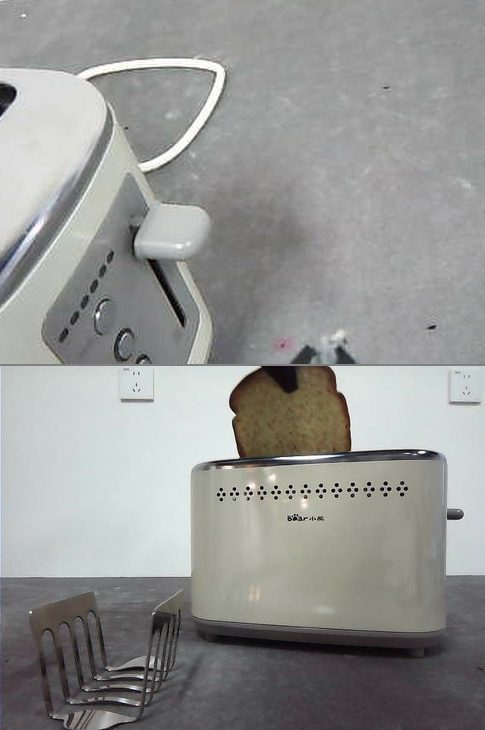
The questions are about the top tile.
Input: tcp to the button at pixel (104, 317) along the approach axis, how far
(in cm) Tell me briefly.
Output: 11.2 cm forward.
Input: Tell me if the button at pixel (104, 317) is further right than the fingers. Yes or no?
Output: No.
